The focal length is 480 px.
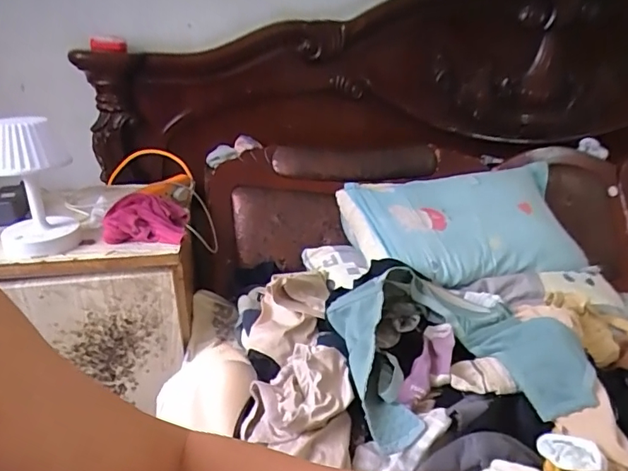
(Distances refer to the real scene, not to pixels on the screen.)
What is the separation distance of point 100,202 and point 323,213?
0.489m

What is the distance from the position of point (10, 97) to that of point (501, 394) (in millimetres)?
1183

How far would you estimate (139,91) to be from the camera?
1118 mm

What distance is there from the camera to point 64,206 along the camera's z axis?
3.202 ft

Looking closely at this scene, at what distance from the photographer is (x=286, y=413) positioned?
622 millimetres

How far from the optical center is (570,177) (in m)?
1.263

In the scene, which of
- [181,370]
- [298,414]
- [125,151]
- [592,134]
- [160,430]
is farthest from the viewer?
[592,134]

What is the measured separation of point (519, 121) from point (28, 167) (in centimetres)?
109.1

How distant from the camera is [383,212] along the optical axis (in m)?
1.049

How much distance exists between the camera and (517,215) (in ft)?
3.514

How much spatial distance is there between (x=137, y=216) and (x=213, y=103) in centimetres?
46.7

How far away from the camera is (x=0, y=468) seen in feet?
0.807

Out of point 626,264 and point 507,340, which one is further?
point 626,264

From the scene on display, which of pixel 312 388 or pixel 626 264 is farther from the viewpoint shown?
pixel 626 264

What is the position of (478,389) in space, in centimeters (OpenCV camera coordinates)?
(22.2, 21.0, 67.3)

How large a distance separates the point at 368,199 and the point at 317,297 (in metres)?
0.315

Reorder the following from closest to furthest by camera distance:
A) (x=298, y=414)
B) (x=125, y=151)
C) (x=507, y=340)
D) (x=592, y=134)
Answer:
(x=298, y=414), (x=507, y=340), (x=125, y=151), (x=592, y=134)

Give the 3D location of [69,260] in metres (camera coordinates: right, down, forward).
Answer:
(-0.412, 0.042, 0.791)

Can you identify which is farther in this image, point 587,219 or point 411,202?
point 587,219

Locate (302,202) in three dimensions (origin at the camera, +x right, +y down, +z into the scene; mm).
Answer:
(-28, -76, 1135)

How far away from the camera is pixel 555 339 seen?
68.4cm

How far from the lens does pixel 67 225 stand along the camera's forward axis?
2.744 feet

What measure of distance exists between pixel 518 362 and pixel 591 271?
0.486 m
